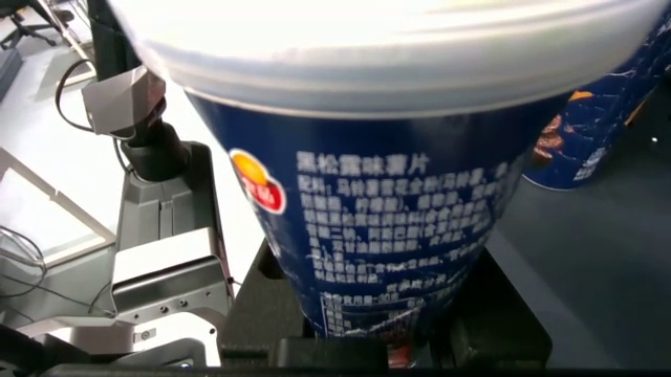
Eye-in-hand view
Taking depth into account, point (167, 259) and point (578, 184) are 483 mm apart.
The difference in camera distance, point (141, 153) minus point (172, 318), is 89 mm.
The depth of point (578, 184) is 304 mm.
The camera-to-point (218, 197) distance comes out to 561 mm.
